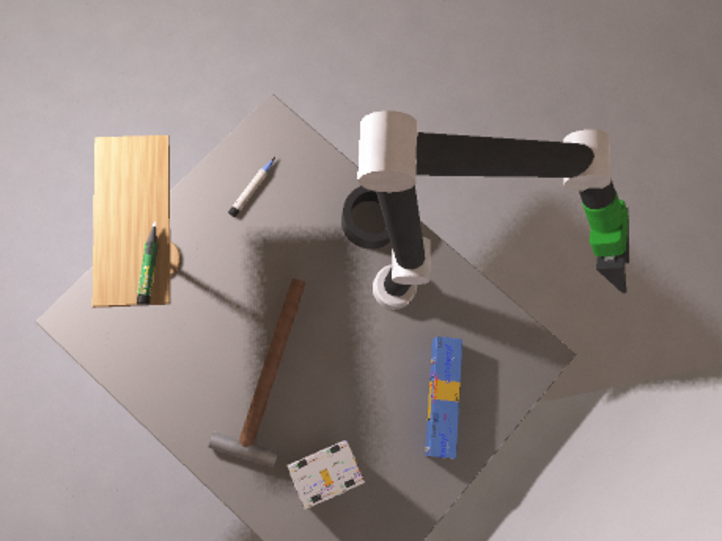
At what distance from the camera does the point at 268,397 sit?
45.79 inches

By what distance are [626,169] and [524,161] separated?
1.549m

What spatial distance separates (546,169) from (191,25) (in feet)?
5.473

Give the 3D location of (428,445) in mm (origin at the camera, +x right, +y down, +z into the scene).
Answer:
(109, 284, 1160)

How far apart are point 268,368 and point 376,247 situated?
11.19 inches

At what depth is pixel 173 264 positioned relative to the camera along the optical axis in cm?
121.2

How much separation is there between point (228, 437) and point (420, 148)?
644mm

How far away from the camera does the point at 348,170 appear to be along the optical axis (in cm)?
129.5

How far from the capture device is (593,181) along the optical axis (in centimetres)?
92.1

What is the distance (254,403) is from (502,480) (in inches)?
21.75

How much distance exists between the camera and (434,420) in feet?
3.797

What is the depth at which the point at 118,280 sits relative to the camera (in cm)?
98.2

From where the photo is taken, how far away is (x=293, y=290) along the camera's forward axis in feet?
3.951

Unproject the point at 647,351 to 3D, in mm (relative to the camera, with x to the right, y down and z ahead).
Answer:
(812, 231, 2082)

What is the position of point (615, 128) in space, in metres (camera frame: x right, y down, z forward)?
(0.776, -0.434, 2.252)

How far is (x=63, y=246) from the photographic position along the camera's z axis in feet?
6.534

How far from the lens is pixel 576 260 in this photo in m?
2.131
